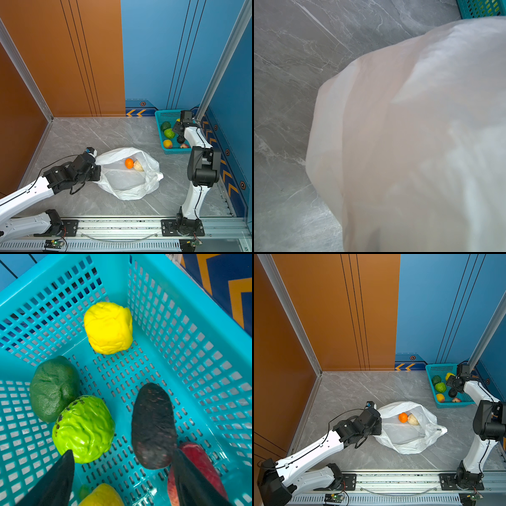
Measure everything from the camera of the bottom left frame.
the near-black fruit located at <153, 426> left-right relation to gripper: Right.
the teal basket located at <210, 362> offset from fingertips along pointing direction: 6.8 centimeters.
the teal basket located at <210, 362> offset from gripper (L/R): 8.4 centimeters right.
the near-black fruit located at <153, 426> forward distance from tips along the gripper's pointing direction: 5.0 centimeters.
